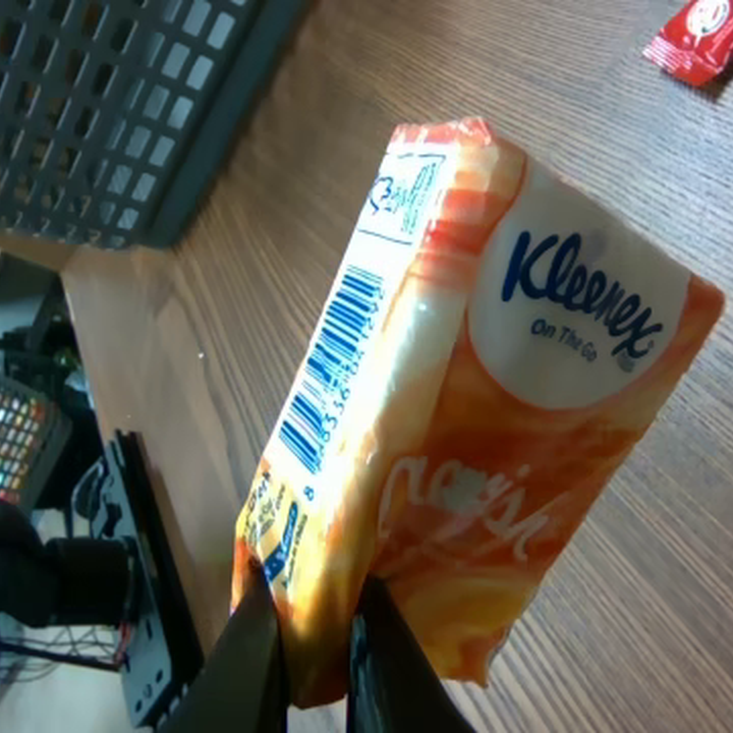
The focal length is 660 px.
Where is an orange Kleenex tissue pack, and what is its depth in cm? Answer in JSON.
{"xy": [514, 326], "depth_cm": 7.6}
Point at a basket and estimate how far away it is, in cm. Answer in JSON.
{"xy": [37, 121], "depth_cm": 49.6}
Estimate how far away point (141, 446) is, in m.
0.593
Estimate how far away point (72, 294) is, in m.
0.846
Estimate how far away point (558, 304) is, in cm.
7.7
